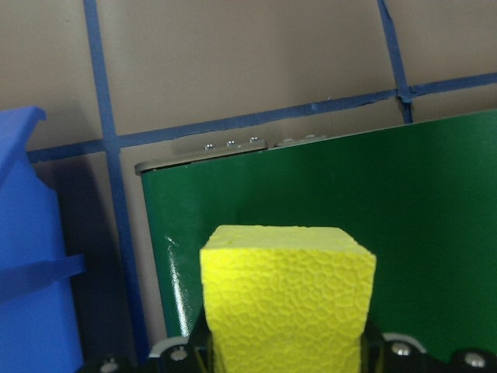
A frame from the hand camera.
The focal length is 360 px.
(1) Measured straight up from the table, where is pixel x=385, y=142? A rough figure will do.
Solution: 7 centimeters
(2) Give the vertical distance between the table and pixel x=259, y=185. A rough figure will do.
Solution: 7 centimeters
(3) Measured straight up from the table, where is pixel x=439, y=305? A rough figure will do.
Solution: 7 centimeters
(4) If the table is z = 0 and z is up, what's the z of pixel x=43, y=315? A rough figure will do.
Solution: 6 centimeters
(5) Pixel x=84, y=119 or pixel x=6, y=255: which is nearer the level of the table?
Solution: pixel x=84, y=119
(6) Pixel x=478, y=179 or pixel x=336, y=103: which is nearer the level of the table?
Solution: pixel x=336, y=103
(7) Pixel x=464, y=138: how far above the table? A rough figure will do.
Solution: 7 centimeters
